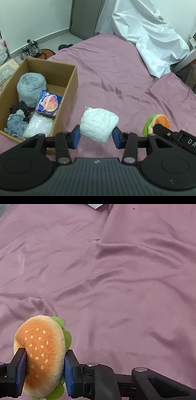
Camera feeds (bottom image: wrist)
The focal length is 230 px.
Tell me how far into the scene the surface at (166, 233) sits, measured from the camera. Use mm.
294 millimetres
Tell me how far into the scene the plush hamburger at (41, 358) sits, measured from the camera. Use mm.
125 millimetres
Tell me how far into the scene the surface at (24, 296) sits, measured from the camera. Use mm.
361 millimetres
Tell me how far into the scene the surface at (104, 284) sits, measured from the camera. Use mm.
301 millimetres
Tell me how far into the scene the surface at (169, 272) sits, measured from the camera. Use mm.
265 millimetres
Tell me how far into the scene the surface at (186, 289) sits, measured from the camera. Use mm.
239 millimetres
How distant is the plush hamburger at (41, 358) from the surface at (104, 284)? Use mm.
189 millimetres
